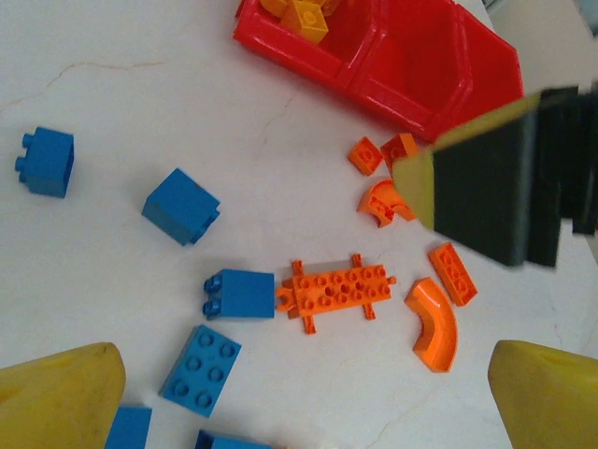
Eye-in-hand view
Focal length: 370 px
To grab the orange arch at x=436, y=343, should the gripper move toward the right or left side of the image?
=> right
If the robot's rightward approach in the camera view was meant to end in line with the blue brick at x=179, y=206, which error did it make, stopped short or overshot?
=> overshot
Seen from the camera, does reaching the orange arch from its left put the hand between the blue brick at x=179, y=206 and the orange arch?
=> yes
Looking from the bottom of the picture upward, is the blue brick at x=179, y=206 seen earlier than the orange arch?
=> no
